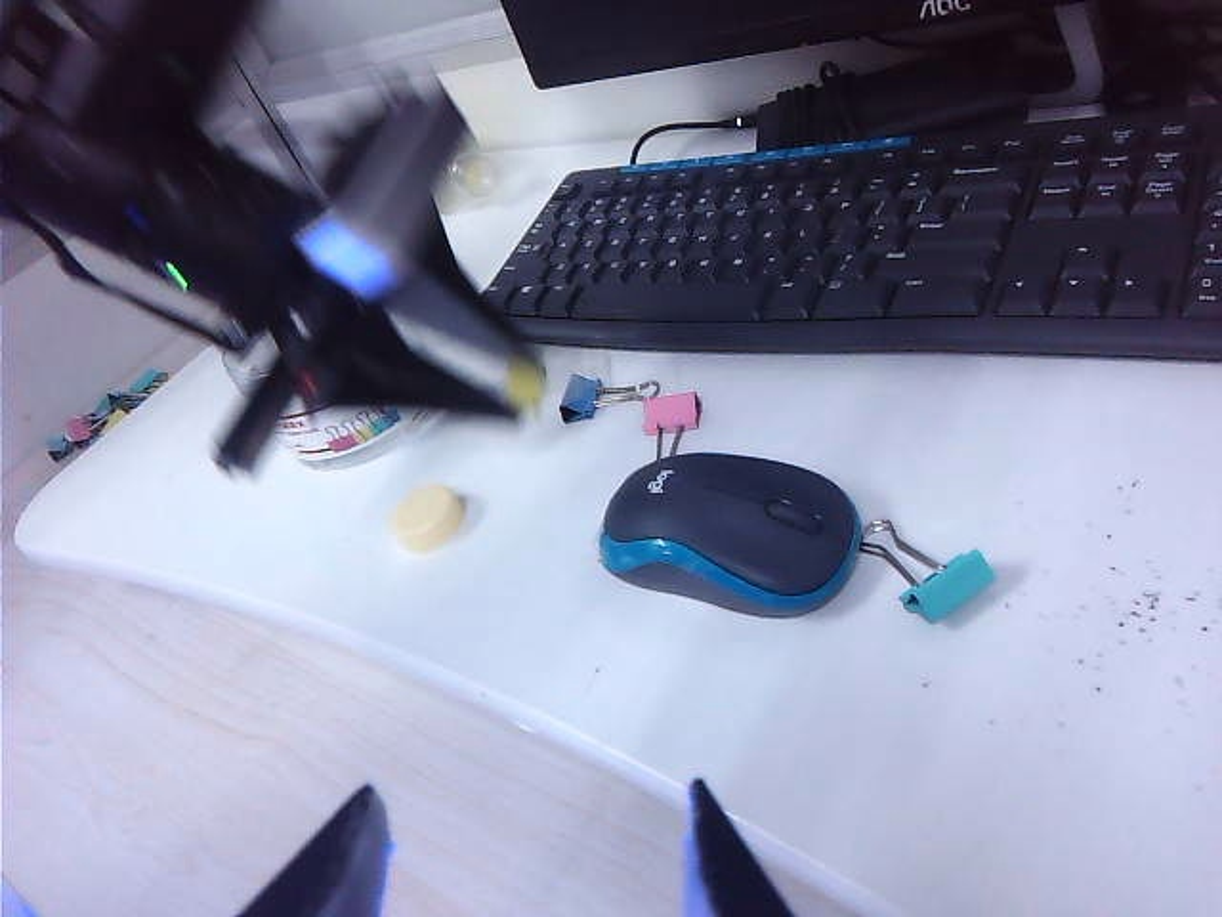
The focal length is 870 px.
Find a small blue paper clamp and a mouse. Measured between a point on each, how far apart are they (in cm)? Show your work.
Small blue paper clamp: pixel (957, 581), depth: about 27.3 cm
Mouse: pixel (739, 533), depth: about 29.6 cm
Difference across the image: about 6.6 cm
Depth difference = 29.6 - 27.3 = 2.3 cm
Straight-line distance = sqrt(difference across the image^2 + depth difference^2) = sqrt(6.6^2 + 2.3^2) = 7.0 cm
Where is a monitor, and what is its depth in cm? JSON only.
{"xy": [575, 42], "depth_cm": 53.3}
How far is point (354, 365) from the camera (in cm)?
33.1
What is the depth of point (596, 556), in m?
0.356
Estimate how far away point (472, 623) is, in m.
0.354
